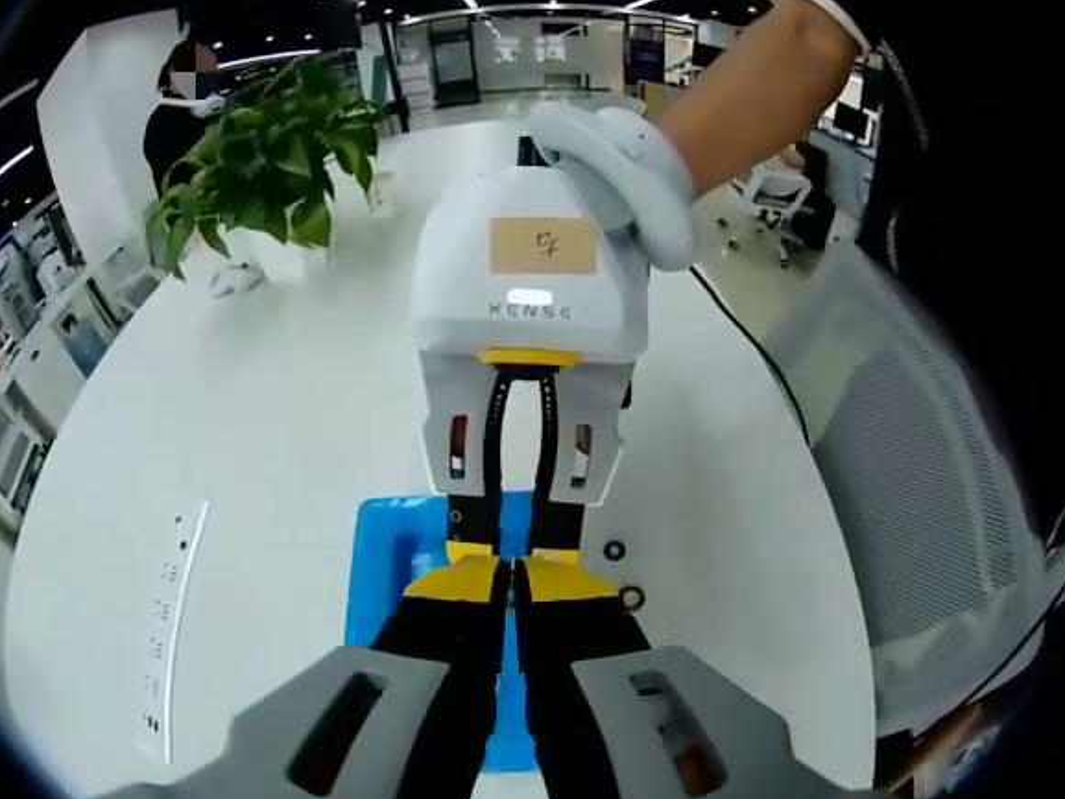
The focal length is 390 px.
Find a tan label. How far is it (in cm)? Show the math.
Pixel: (560, 246)
Edge pixels: (491, 246), (595, 246)
Size in pixels = 595 - 491 = 104 px
Real size ≈ 2.5 cm
Depth = focal length × real size / size in pixels = 390 × 2.5 / 104 = 9.4 cm
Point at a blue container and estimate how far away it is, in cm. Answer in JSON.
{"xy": [399, 537], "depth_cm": 25.6}
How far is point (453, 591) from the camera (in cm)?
8.3
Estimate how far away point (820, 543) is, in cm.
21.3
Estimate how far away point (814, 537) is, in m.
0.217
